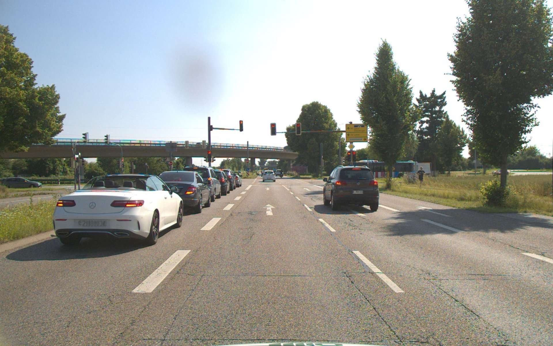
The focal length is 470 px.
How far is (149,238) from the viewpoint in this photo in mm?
9231

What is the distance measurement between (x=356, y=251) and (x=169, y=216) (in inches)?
177

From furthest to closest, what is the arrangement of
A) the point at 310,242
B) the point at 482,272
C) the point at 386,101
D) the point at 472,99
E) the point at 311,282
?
1. the point at 386,101
2. the point at 472,99
3. the point at 310,242
4. the point at 482,272
5. the point at 311,282

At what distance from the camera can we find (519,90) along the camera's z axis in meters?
20.4

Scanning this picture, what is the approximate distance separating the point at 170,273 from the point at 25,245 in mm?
4116

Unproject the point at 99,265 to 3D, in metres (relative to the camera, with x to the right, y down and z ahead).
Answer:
(-2.88, 1.44, 7.37)

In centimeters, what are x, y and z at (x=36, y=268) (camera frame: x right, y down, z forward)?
(-368, 142, 700)

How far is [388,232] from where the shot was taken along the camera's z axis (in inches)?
465

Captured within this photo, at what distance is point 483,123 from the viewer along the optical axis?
21.4m

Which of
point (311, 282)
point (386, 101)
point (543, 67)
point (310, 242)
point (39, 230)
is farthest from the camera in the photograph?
point (386, 101)

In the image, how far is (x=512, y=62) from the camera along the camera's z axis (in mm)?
20207

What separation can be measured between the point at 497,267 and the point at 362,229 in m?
4.91

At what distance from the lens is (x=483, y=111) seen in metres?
21.1

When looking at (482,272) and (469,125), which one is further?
(469,125)

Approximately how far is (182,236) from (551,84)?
17.1 m

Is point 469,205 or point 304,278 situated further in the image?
point 469,205

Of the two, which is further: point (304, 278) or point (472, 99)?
point (472, 99)

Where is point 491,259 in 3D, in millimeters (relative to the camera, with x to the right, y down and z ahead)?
(3696, 1494, 8154)

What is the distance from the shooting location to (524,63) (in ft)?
64.7

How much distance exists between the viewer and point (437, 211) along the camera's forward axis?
17425 mm

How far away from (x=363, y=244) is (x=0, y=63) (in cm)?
3896

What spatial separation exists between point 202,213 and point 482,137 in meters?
13.6

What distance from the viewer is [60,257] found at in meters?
8.12
